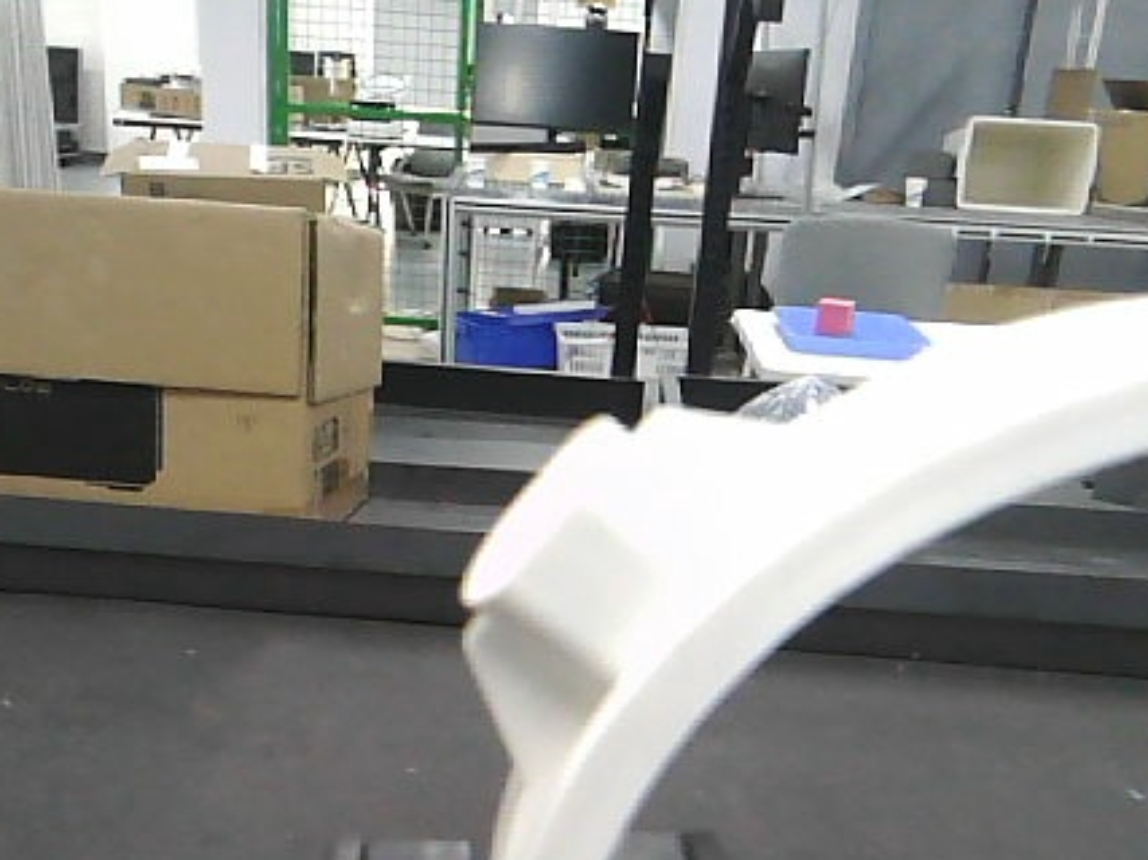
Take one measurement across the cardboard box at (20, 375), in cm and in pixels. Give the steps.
Real size: about 21.9 cm
Edge pixels: (13, 490), (32, 195)
Size in pixels = sqrt((32 - 13)^2 + (490 - 195)^2) = 296 px
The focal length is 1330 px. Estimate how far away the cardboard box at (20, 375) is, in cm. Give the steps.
Depth = focal length * real size / size in pixels = 1330 * 21.9 / 296 = 98.4 cm
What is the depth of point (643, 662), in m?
0.081
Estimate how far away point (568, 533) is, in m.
0.086
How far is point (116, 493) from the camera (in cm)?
100.2
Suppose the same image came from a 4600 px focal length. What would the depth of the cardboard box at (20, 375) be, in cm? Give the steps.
Depth = focal length * real size / size in pixels = 4600 * 21.9 / 296 = 340.3 cm
